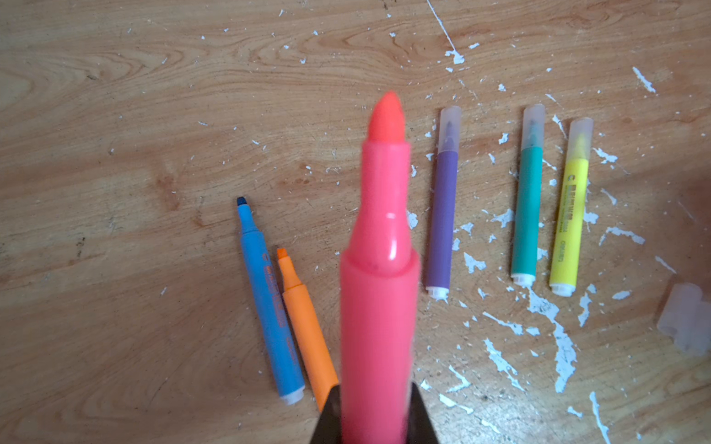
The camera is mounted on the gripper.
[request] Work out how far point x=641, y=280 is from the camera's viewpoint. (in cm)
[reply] 22 centimeters
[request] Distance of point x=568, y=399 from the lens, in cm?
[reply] 20 centimeters
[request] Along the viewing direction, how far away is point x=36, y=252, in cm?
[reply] 20 centimeters
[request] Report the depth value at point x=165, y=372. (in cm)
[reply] 19 centimeters
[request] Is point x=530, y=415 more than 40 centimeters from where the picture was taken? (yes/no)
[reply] no
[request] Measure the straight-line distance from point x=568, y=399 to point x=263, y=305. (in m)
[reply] 0.21 meters
